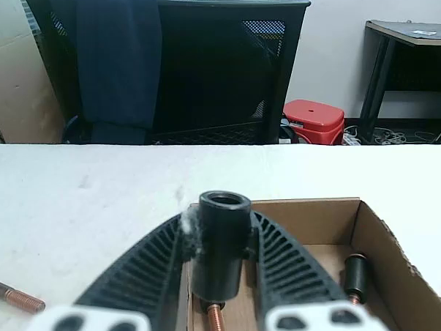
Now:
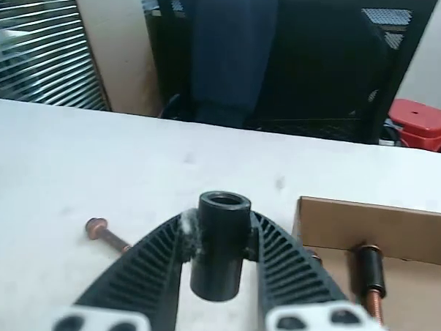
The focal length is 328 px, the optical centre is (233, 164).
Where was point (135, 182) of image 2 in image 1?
[22, 217]
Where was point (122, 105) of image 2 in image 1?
[16, 135]
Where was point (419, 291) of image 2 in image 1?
hidden
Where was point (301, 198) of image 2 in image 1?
[193, 204]
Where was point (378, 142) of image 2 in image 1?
[278, 141]
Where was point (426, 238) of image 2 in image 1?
[307, 222]
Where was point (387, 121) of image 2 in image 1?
[282, 121]
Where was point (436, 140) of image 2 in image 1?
[331, 133]
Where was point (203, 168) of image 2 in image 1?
[100, 191]
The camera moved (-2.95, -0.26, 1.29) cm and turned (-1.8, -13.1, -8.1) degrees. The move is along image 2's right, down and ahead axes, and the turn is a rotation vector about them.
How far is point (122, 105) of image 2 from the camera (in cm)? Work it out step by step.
Match in image 1: (16, 135)
Lens distortion: small
Without the rotation = (16, 135) rotated by (1.8, 13.1, 8.1) degrees = (116, 106)
Parallax in x = 116 - 122 = -6 px, too small to triangulate
Depth ~ 162.5 cm
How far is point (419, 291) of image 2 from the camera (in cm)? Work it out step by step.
Match in image 1: hidden, so can't triangulate
Depth ~ 26.6 cm
